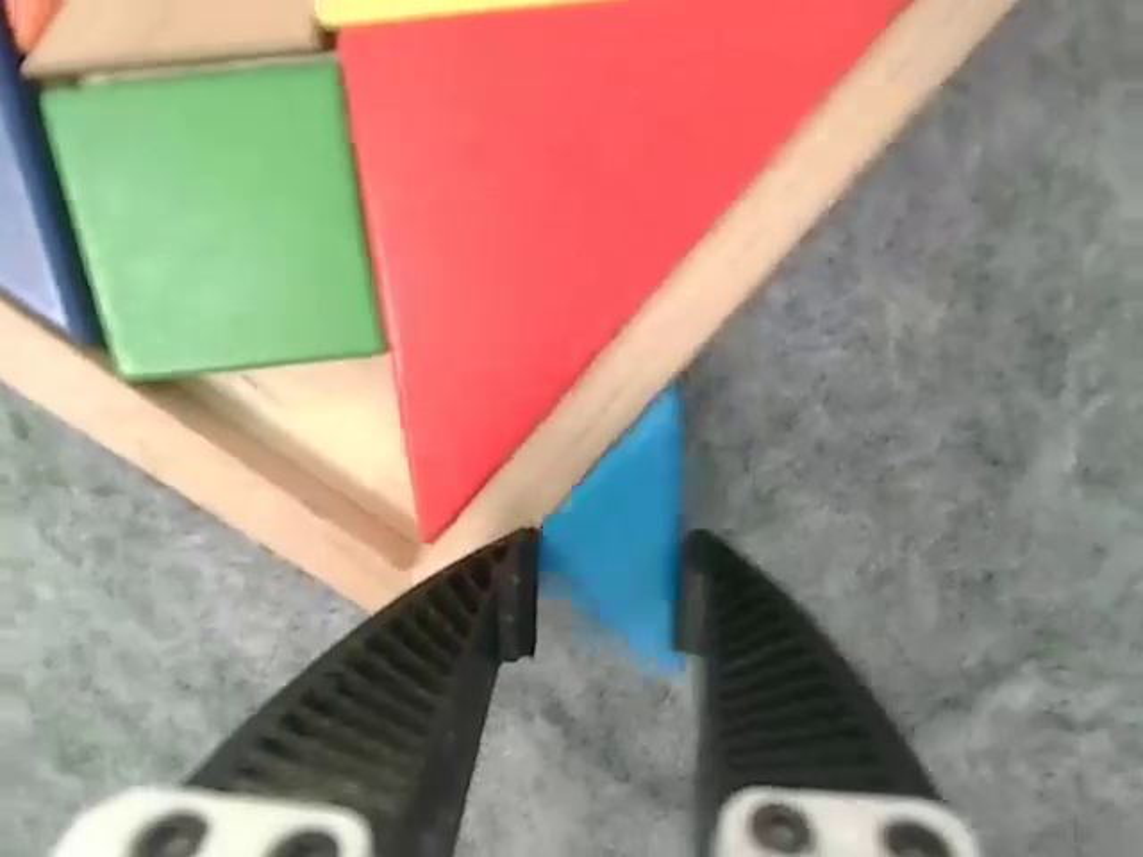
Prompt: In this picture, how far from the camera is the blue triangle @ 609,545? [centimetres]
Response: Looking through the camera, the blue triangle @ 609,545 is about 11.9 cm away.

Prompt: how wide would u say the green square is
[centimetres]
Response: From the image, the width of the green square is estimated at 3.6 cm.

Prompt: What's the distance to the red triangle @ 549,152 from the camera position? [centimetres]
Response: From the viewpoint of this photo, the red triangle @ 549,152 is 9.9 cm away.

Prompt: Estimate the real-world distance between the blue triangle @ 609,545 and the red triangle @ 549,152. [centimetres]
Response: The 3D distance between the blue triangle @ 609,545 and the red triangle @ 549,152 comes to 5.5 cm.

